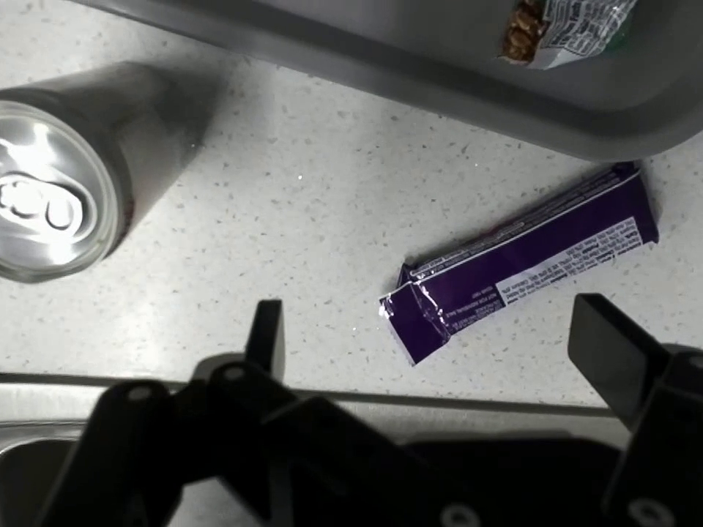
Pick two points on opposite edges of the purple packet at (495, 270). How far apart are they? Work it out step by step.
True size: about 13.6 cm
Endpoints: (390, 324), (647, 193)
Size in the image = sqrt((647 - 390)^2 + (324 - 193)^2) = 288 px
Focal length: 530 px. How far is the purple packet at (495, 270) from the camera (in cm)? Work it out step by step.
Distance = focal length * true size / size in the image = 530 * 13.6 / 288 = 25.0 cm
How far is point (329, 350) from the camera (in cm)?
29.9
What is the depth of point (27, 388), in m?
0.303
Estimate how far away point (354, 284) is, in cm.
28.2
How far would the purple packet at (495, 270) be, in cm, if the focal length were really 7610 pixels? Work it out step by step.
Distance = focal length * true size / size in the image = 7610 * 13.6 / 288 = 359.4 cm
